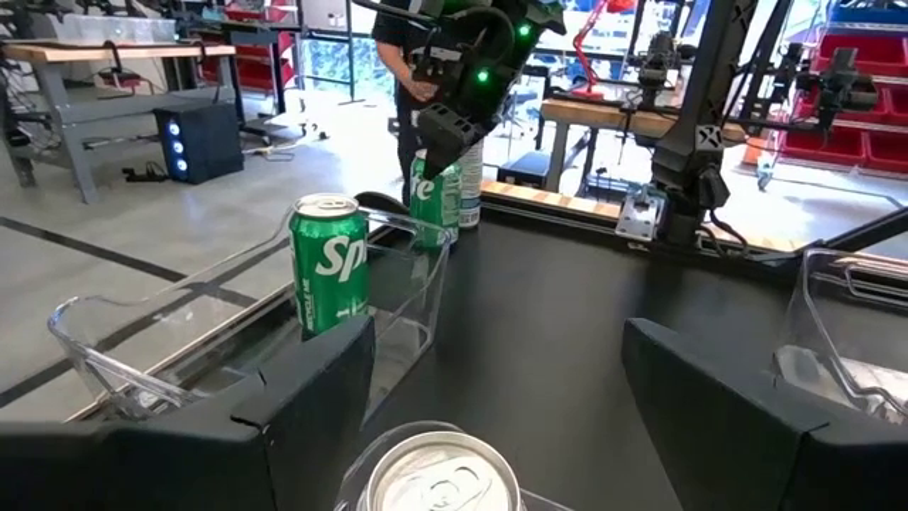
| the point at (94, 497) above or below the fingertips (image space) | below |
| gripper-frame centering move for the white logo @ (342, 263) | left 11 cm; down 8 cm |
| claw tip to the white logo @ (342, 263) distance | 30 cm |
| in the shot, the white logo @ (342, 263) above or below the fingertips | above |
